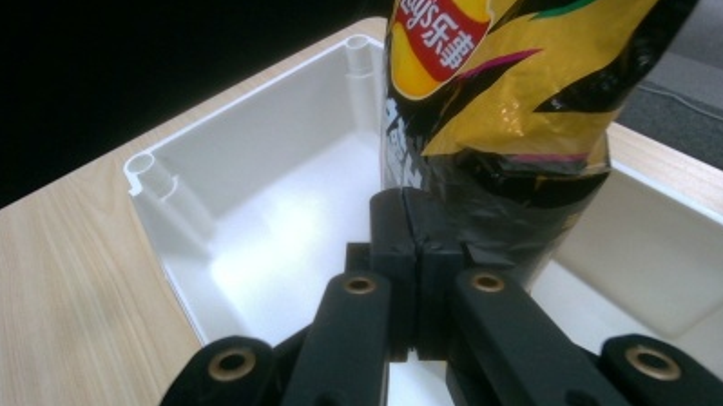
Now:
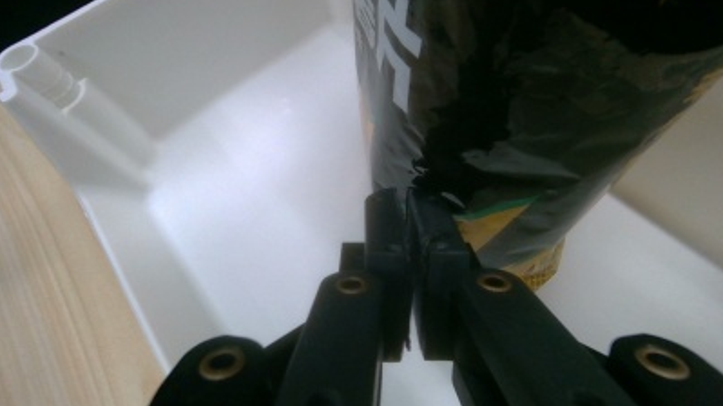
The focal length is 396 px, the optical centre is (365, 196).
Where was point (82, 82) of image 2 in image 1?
[175, 178]
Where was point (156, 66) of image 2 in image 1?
[226, 165]
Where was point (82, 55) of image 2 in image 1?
[179, 159]
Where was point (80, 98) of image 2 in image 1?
[174, 190]
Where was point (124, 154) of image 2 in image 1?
[195, 231]
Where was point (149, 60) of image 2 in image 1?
[222, 161]
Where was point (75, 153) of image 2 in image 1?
[166, 230]
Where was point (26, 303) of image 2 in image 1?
[110, 348]
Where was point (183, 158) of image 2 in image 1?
[237, 234]
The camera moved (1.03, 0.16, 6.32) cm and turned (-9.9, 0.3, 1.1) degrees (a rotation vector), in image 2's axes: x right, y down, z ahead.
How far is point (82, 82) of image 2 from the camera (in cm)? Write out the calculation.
Same point in image 1: (175, 178)
Lens distortion: small
Corrected for the turn = (175, 178) rotated by (9.9, -0.3, -1.1) degrees = (167, 112)
Parallax in x = 167 - 82 = 85 px
Pixels from centre = 167 - 365 = -198 px
Depth = (focal length * move right - pixels from centre * move ahead) / parallax = (396 * 1.03 - (-198) * 6.32) / 85 = (407.88 - (-1251.36)) / 85 = 1659.24 / 85 = 19.5 cm
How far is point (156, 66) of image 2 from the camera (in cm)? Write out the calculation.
Same point in image 1: (226, 165)
Lens distortion: small
Corrected for the turn = (226, 165) rotated by (9.9, -0.3, -1.1) degrees = (218, 97)
Parallax in x = 218 - 156 = 62 px
Pixels from centre = 218 - 365 = -147 px
Depth = (focal length * move right - pixels from centre * move ahead) / parallax = (396 * 1.03 - (-147) * 6.32) / 62 = (407.88 - (-929.04)) / 62 = 1336.92 / 62 = 21.6 cm
